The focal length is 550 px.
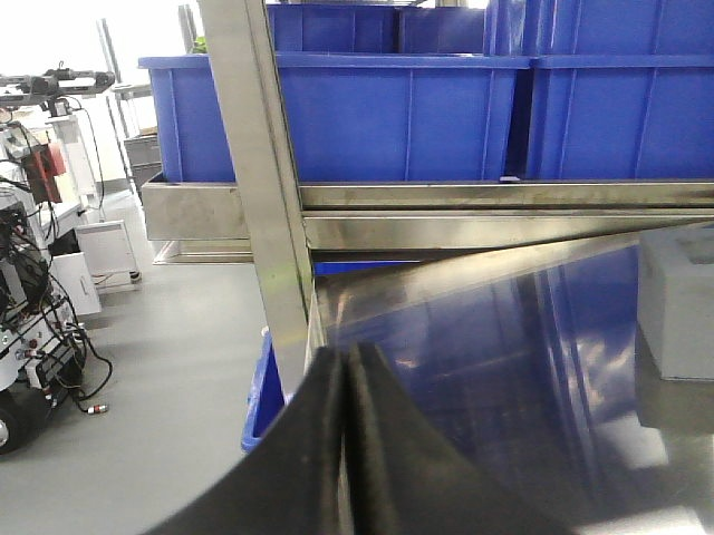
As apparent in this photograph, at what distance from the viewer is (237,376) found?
1906 mm

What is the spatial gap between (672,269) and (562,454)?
0.150m

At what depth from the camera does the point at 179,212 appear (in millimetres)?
668

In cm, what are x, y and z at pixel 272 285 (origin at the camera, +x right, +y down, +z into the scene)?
(-8.6, 5.2, 66.7)

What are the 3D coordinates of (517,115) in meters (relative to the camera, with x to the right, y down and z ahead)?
(0.241, -0.178, 0.773)

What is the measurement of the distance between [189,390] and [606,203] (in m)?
1.545

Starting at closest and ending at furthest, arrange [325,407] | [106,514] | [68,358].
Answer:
[325,407] → [106,514] → [68,358]

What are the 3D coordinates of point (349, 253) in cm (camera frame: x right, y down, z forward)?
(0.7, 1.3, 66.6)

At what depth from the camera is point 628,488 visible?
0.999 ft

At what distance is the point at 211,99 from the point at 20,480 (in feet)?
4.706

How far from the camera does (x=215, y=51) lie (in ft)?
1.921

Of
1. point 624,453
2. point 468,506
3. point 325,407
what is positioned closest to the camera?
point 468,506

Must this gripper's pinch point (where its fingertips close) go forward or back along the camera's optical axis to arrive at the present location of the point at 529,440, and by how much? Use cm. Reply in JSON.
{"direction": "forward", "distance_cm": 23.2}

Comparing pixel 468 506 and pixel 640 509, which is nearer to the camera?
pixel 468 506

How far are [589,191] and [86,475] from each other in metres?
1.515

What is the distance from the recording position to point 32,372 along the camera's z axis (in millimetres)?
1694

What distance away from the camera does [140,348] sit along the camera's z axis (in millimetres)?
2175

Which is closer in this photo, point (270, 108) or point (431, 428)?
point (431, 428)

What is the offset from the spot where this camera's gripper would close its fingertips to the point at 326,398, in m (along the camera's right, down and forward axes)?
(-0.003, -0.004, -0.028)

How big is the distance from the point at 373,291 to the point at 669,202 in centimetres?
39.4

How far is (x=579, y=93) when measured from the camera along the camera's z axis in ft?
2.269

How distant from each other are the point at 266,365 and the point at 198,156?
0.445 meters

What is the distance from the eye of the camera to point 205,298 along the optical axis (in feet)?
8.254

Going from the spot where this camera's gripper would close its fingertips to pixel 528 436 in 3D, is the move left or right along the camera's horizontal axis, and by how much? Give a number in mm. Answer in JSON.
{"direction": "right", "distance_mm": 118}

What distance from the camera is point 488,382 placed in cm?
41.3

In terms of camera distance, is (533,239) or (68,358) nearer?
(533,239)

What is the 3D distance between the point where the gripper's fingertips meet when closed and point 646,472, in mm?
277
